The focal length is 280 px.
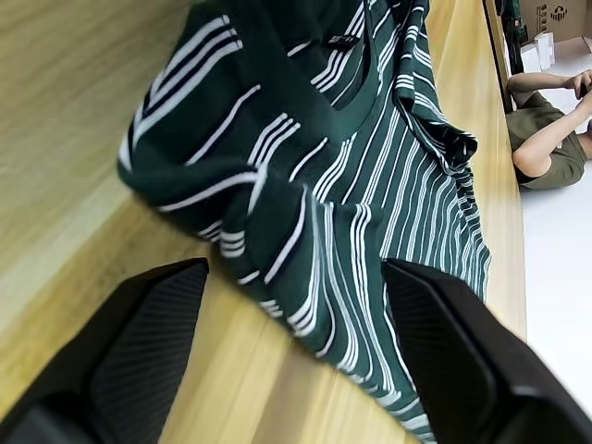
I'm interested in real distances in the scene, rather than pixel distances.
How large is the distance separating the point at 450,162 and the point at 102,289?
292 mm

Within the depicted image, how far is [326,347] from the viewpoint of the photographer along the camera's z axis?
0.127 metres

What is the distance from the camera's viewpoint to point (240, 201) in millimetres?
92

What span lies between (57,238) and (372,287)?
0.141 meters

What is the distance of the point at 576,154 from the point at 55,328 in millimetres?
1391

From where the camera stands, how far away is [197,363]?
8.9 cm

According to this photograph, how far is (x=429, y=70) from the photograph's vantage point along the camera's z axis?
0.821ft

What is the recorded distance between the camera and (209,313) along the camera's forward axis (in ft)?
0.302

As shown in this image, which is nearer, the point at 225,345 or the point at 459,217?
the point at 225,345

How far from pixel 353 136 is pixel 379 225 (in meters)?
0.056

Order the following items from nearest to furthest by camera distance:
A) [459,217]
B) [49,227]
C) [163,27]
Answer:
[49,227]
[163,27]
[459,217]

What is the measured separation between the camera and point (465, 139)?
0.844 feet

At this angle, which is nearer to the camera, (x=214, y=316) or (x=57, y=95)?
(x=57, y=95)

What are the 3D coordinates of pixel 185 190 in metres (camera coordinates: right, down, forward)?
(-0.032, -0.014, 0.082)

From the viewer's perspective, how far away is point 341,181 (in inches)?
5.79

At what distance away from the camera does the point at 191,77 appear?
87mm

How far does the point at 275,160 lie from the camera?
11.4 centimetres

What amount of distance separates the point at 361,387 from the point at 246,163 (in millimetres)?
131

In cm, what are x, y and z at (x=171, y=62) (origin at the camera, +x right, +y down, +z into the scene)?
(-3.7, -5.3, 8.5)

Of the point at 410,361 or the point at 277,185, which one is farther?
the point at 277,185

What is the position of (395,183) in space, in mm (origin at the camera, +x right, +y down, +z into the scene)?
(70, -39, 198)

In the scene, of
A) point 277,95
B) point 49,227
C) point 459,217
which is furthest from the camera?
point 459,217

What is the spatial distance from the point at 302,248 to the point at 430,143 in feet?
0.642
